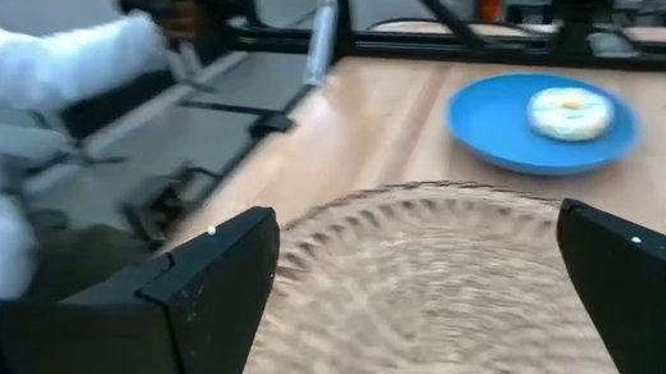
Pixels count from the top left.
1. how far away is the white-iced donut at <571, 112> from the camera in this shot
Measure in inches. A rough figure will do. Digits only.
17
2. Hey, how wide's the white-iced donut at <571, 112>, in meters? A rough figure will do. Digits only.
0.08
